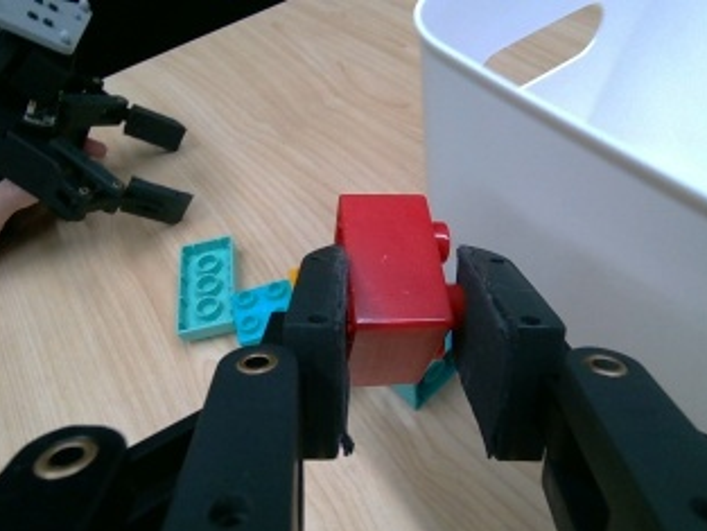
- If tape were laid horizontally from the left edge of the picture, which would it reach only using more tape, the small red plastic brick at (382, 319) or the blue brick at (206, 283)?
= the small red plastic brick
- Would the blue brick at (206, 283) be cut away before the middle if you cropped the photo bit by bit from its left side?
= yes
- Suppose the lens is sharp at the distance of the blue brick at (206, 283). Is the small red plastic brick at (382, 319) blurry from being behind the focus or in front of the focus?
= in front of the focus
